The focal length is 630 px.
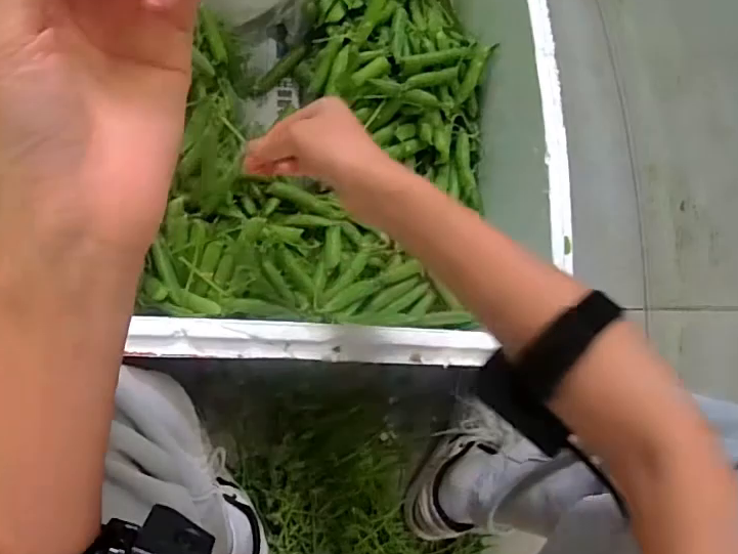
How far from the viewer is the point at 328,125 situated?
39.9cm

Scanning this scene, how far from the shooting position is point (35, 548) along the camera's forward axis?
179mm

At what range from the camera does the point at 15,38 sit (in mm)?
146

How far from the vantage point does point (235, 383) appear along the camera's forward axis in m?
0.67

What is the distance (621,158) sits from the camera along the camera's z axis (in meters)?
0.83

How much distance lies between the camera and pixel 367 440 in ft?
2.25

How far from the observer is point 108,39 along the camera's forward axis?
183 mm

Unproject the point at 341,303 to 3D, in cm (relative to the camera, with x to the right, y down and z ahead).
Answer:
(-2.7, 2.6, 61.4)

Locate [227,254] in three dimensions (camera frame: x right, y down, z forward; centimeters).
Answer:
(-12.7, -2.1, 55.9)

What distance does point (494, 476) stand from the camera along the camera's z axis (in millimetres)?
568

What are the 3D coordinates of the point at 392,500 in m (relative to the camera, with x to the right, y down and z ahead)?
(0.033, 0.252, 0.692)

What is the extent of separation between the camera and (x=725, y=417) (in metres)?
0.36
